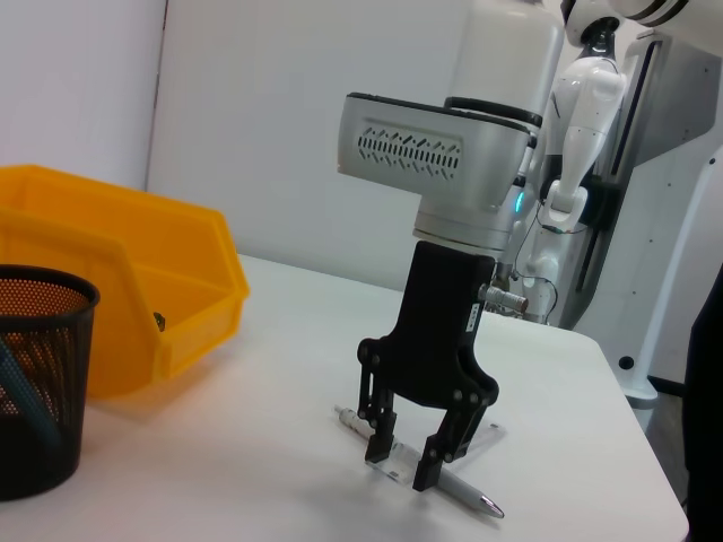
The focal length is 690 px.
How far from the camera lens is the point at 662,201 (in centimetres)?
195.3

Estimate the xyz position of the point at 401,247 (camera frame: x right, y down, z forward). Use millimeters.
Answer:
(62, -34, 899)

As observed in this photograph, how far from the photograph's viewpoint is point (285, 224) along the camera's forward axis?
920 mm

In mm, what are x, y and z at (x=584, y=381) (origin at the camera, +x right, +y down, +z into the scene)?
(232, 108, 696)

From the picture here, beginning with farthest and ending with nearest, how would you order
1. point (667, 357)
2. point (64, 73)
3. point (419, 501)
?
1. point (667, 357)
2. point (64, 73)
3. point (419, 501)

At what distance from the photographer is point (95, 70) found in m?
0.754

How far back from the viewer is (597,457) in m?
0.538

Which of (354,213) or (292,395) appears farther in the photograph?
(354,213)

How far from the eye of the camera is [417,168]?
0.346 metres

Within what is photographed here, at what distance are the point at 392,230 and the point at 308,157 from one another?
145 millimetres

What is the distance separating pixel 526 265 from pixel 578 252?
0.221 metres

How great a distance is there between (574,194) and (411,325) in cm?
159.2

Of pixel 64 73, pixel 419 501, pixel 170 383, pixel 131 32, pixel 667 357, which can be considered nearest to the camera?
pixel 419 501

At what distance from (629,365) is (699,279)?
0.875m

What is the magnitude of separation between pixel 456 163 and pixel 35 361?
0.232 m

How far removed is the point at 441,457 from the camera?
415 millimetres

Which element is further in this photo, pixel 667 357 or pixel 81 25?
pixel 667 357

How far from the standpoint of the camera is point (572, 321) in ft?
6.901

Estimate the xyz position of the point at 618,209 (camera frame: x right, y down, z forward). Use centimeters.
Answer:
(75.7, -18.5, 198.5)

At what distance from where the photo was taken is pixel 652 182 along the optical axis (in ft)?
6.391

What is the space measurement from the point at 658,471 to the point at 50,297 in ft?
1.492

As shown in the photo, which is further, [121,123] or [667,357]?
[667,357]

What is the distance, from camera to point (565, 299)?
2.099 meters
